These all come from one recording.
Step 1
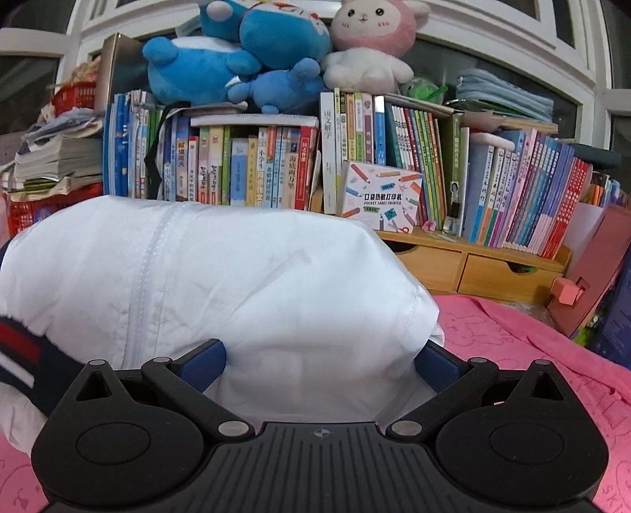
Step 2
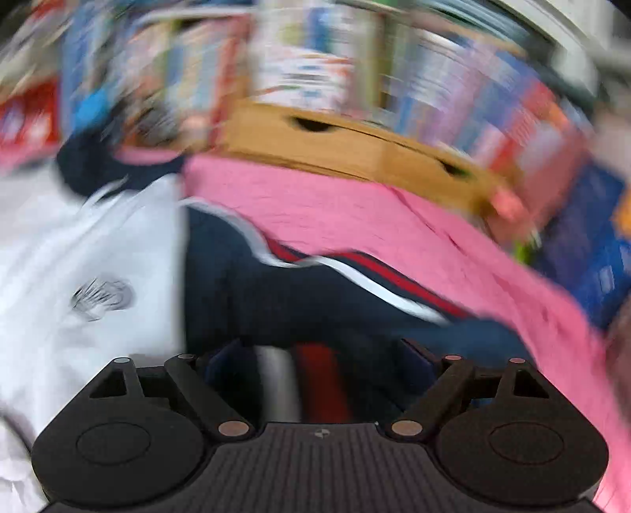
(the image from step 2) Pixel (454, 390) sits 6.8 centimeters from the camera.
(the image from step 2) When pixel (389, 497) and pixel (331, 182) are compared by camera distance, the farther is pixel (331, 182).
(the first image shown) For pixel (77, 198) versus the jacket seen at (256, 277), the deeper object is pixel (77, 198).
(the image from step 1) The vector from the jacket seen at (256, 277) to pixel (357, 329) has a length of 4.6 centimeters.
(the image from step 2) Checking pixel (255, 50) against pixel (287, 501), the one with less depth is pixel (287, 501).
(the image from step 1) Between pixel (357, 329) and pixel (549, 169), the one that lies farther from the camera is pixel (549, 169).
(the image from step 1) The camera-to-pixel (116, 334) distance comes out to 11.2 centimeters.
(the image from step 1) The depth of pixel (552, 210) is 41.7 centimeters.
